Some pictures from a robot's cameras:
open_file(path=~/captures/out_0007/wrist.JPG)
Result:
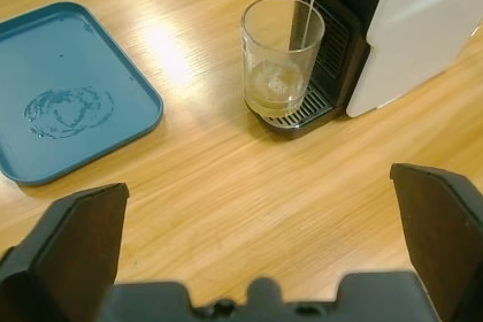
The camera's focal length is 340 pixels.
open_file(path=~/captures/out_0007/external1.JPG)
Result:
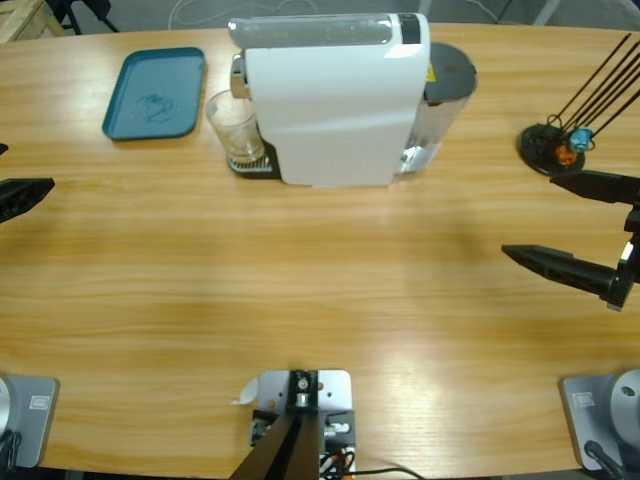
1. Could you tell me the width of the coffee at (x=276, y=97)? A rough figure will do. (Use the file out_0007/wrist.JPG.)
58 mm.
